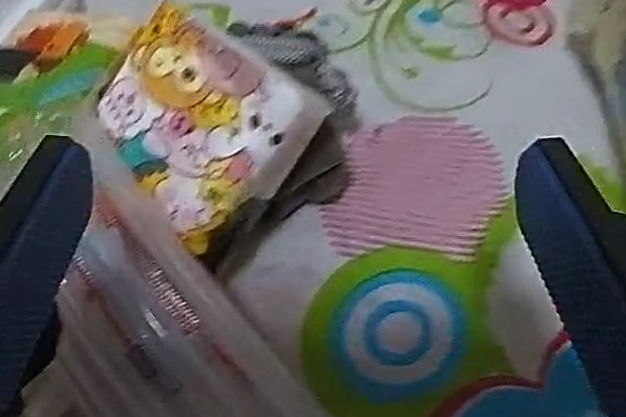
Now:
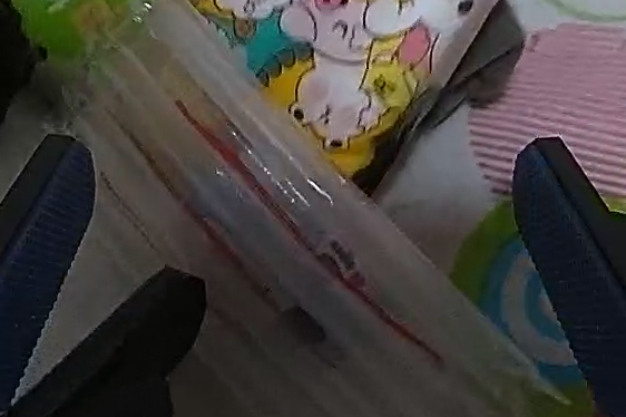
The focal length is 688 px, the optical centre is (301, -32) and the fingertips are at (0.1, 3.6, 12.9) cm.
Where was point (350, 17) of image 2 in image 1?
[194, 142]
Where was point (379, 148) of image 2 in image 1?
[213, 240]
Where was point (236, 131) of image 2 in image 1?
[118, 213]
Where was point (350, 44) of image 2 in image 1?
[193, 162]
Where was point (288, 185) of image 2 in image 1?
[154, 260]
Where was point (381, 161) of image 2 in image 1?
[217, 249]
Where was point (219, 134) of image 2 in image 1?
[107, 214]
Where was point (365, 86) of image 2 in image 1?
[202, 194]
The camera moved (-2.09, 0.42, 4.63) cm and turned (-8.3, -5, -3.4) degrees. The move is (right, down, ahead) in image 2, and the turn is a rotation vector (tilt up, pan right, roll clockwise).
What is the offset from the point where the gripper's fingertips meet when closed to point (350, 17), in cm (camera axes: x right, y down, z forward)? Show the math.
Match in image 1: (194, 142)
Lens distortion: small
Without the rotation = (194, 142) rotated by (8.3, 5, 3.4) degrees = (250, 33)
Parallax in x = 250 - 350 = -100 px
Pixels from centre = 250 - 301 = -51 px
Depth = (focal length * move right - pixels from centre * move ahead) / parallax = (688 * (-2.09) - (-51) * 4.63) / (-100) = (-1437.92 - (-236.13)) / (-100) = -1201.79 / (-100) = 12.0 cm
Right of the camera = (x - centre x) * depth / focal length = (350 - 301) * 12.0 / 688 = 0.9 cm
Down from the camera = (y - centre y) * depth / focal length = (17 - (-32)) * 12.0 / 688 = 0.9 cm
Offset = (right, down, depth) - fingertips = (0.9, 0.9, 12.0) - (0.1, 3.6, 12.9) = (0.8, -2.7, -0.9) cm
Between the fingers? no
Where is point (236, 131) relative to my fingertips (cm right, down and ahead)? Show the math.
Match in image 1: (118, 213)
Lens distortion: too large to triangulate
Depth: about 11.1 cm
Right of the camera = (x - centre x) * depth / focal length = (236 - 301) * 11.1 / 688 = -1.0 cm
Down from the camera = (y - centre y) * depth / focal length = (131 - (-32)) * 11.1 / 688 = 2.6 cm
Offset = (right, down, depth) - fingertips = (-1.0, 2.6, 11.1) - (0.1, 3.6, 12.9) = (-1.1, -1.0, -1.8) cm
Between the fingers? maybe
